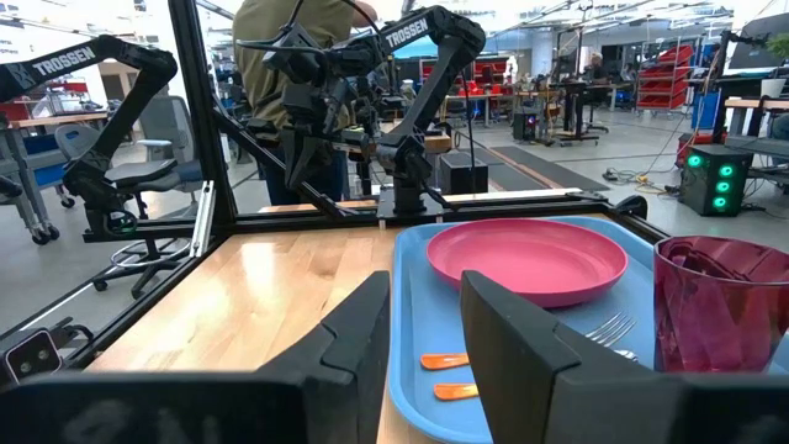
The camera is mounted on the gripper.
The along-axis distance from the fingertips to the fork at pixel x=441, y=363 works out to 19.6 cm.
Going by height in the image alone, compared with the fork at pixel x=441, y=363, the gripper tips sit higher.
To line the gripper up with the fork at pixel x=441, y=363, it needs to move 3.2 cm to the right.
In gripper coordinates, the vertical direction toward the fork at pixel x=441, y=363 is down.
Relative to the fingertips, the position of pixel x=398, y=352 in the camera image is lower.
